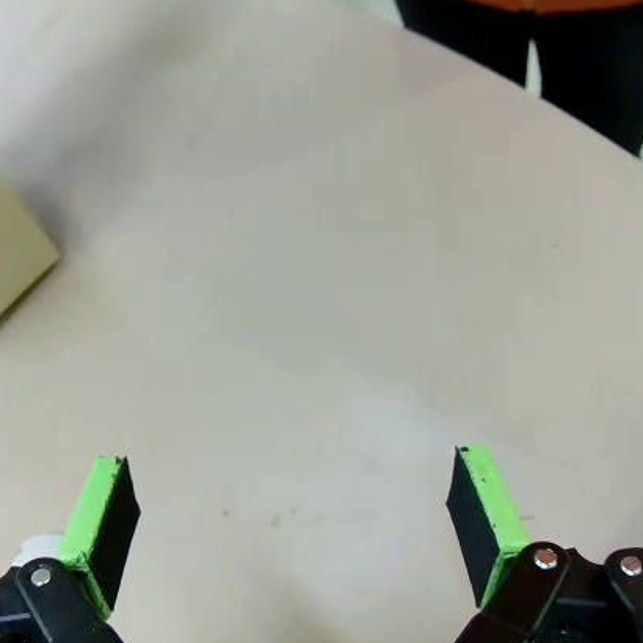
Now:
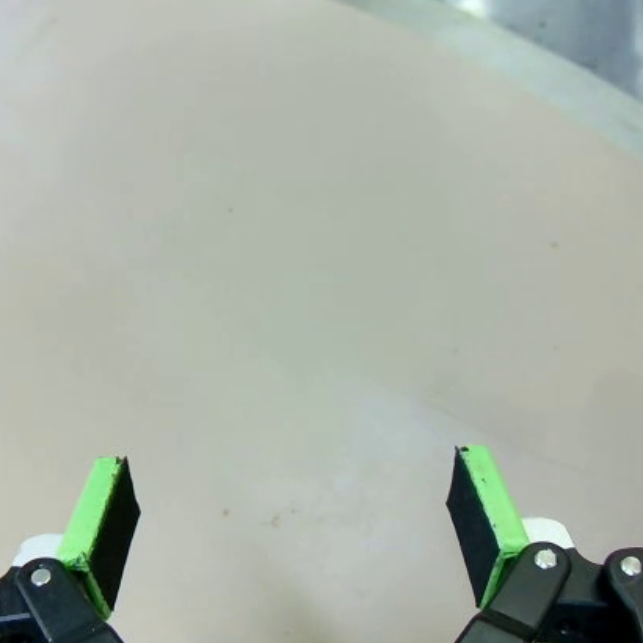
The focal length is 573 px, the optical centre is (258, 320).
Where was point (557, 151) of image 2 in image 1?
[557, 152]
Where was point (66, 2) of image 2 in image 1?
[66, 3]
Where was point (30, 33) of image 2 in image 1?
[30, 34]
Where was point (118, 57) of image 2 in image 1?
[118, 58]
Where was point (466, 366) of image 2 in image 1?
[466, 367]
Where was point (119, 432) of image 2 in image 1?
[122, 433]
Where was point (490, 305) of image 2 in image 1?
[489, 306]
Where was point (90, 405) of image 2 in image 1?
[90, 405]
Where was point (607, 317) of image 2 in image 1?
[606, 318]
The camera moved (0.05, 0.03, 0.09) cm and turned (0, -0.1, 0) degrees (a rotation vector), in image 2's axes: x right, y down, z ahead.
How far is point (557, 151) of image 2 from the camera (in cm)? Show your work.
Match in image 1: (557, 152)
Lens distortion: too large to triangulate
Depth by eye ≈ 31.6 cm
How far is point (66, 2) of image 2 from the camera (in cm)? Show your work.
Match in image 1: (66, 3)
Lens distortion: too large to triangulate
Depth by eye ≈ 59.2 cm
